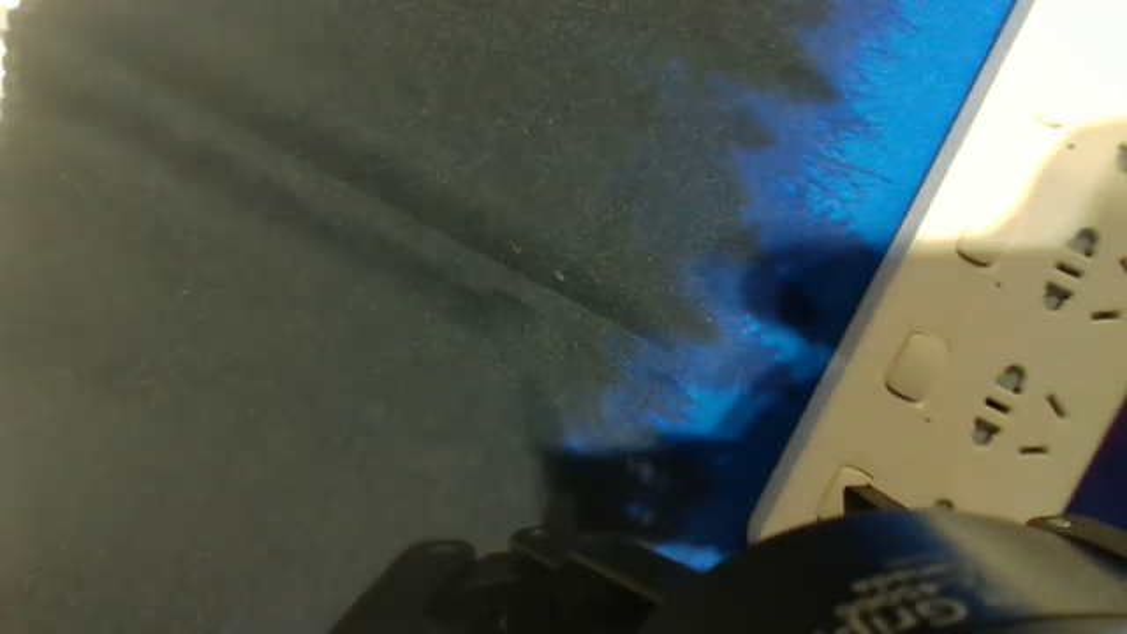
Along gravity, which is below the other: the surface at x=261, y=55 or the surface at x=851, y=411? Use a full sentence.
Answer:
The one that's lower is the surface at x=261, y=55.
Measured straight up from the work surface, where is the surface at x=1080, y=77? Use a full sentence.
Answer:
The surface at x=1080, y=77 is 24mm above the work surface.
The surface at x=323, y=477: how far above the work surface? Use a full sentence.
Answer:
Relative to the work surface, the height of the surface at x=323, y=477 is 0mm.
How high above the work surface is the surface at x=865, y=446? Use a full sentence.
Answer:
Relative to the work surface, the height of the surface at x=865, y=446 is 25mm.
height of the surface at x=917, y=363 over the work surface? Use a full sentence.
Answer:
Relative to the work surface, the height of the surface at x=917, y=363 is 26mm.
